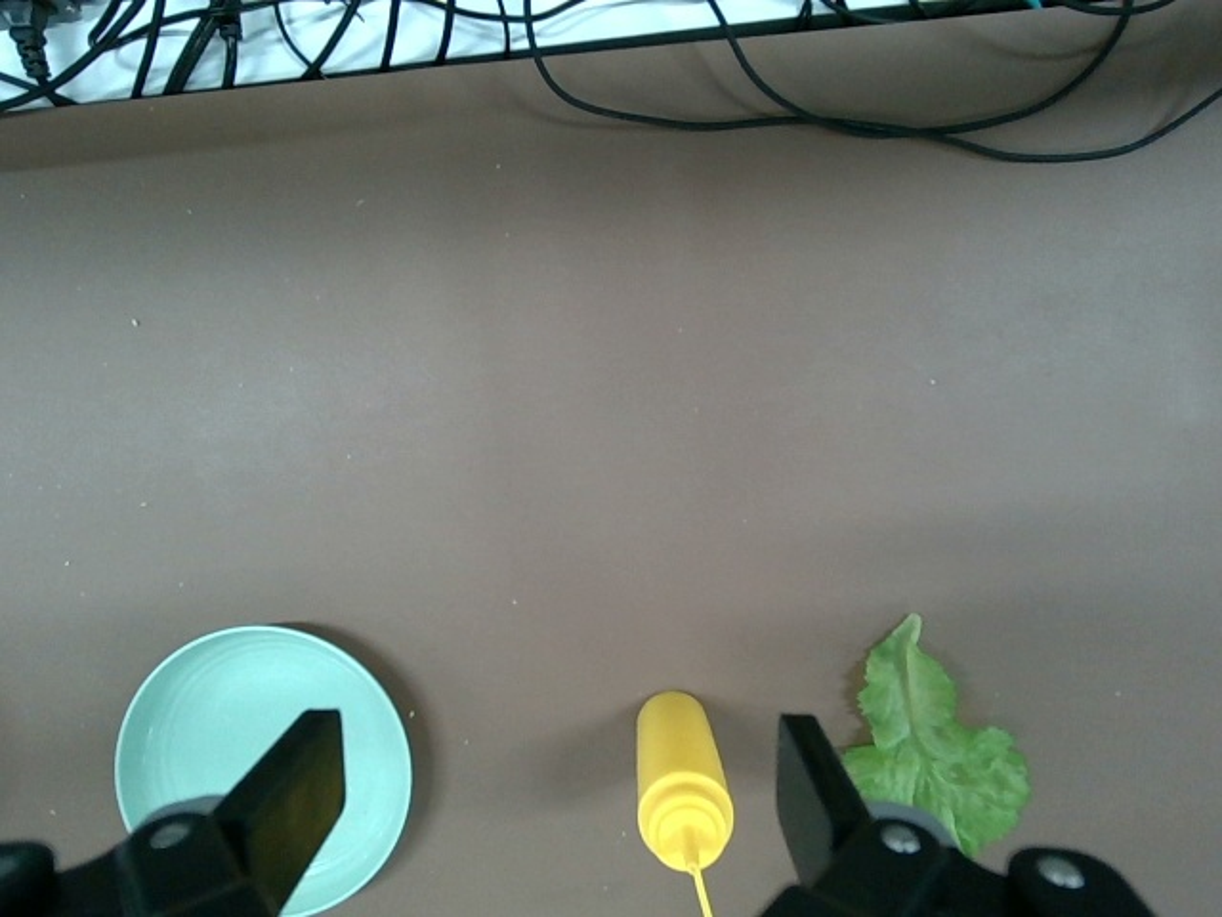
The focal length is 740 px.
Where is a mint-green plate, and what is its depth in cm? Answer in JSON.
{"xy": [222, 698], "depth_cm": 50.4}
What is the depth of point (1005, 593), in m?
0.49
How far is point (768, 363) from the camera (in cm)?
49.5
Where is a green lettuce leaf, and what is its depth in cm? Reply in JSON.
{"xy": [940, 765], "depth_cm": 48.4}
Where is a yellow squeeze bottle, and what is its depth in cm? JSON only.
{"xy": [684, 810], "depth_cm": 35.2}
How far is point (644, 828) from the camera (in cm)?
36.6
